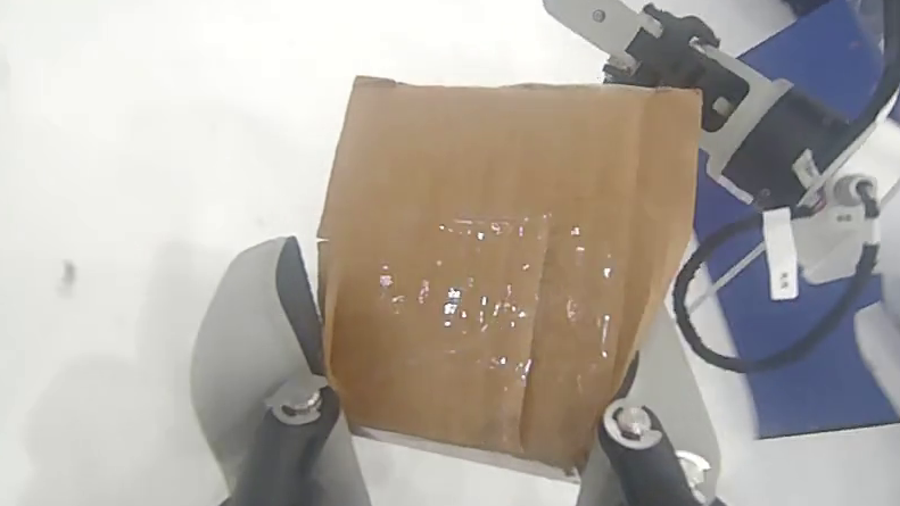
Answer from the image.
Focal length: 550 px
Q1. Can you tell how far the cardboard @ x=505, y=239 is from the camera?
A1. approximately 113mm

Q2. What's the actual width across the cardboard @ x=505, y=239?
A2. approximately 73mm

